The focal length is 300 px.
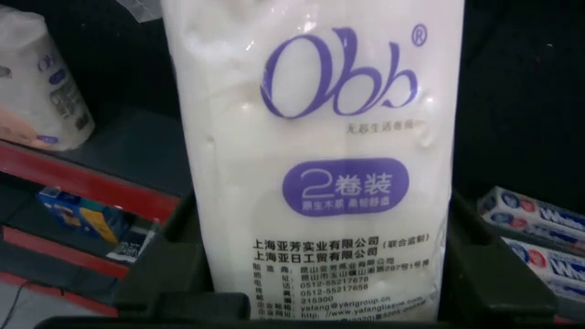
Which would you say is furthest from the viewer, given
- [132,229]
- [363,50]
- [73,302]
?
[73,302]

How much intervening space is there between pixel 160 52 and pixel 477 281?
547 millimetres

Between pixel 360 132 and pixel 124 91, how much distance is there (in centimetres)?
55.2

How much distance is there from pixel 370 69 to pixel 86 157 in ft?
1.532

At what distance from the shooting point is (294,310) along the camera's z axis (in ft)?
0.250

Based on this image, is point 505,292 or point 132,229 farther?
point 132,229

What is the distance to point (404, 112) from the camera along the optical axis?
0.211ft

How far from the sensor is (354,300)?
76 mm

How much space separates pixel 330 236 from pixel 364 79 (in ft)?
0.119

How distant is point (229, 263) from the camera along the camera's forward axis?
0.076 metres

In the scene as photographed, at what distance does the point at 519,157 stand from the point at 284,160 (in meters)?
0.659

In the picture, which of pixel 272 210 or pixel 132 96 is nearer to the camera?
pixel 272 210

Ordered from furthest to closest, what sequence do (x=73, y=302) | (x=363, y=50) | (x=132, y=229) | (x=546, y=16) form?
(x=73, y=302) → (x=132, y=229) → (x=546, y=16) → (x=363, y=50)

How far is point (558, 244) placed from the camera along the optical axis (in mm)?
385

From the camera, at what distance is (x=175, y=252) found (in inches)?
3.10

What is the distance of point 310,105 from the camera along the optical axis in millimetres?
62

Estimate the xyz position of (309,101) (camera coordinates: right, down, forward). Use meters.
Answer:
(0.004, -0.013, 0.062)

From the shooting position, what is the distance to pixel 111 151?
432 mm

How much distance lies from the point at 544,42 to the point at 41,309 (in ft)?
4.997

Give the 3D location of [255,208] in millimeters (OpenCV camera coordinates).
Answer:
(-8, 10, 70)

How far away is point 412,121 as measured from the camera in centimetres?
6.5

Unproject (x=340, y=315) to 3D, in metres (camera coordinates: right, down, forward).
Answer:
(0.013, 0.039, 0.077)

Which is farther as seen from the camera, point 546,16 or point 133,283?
point 546,16
